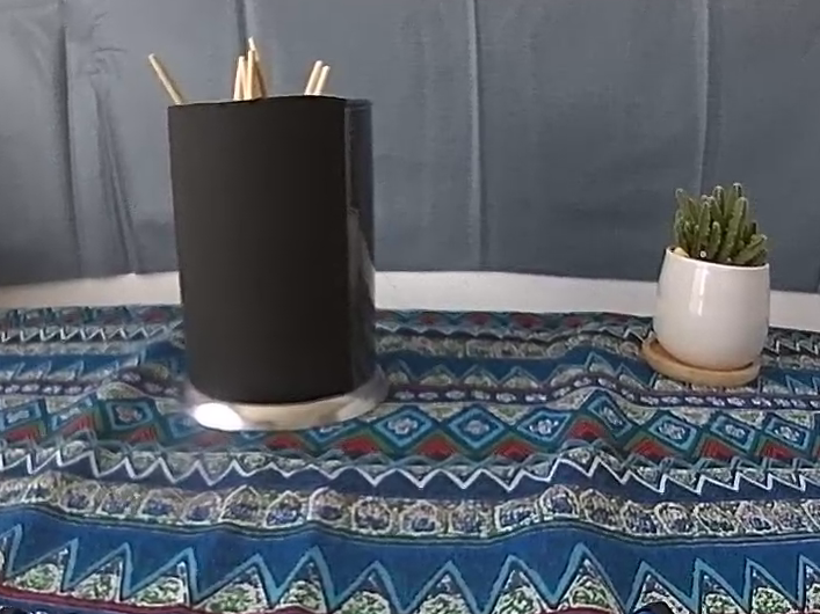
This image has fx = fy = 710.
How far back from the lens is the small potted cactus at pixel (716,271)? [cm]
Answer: It's 37.1 centimeters away.
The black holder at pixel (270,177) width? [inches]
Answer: Best guess: 3.8 inches.
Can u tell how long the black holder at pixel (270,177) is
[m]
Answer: Looks like 0.161 meters.
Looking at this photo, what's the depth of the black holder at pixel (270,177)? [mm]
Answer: I'd say 317 millimeters.
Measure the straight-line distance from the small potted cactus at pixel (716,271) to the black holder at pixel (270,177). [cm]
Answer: My estimate is 26.4 centimeters.
